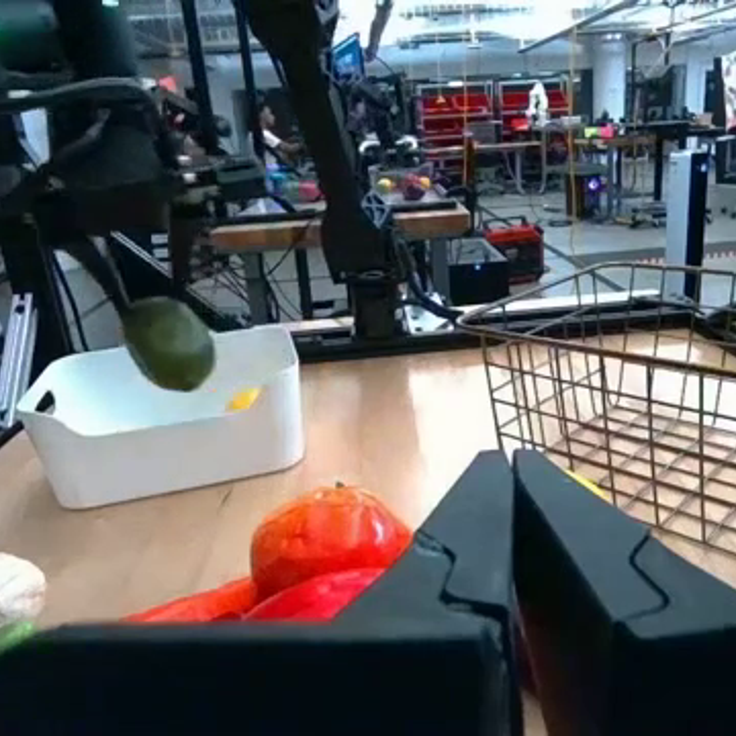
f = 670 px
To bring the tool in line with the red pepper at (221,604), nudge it left.
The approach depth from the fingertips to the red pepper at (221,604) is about 17.6 cm.
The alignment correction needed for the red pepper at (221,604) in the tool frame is 12.4 cm left and 17.4 cm down.
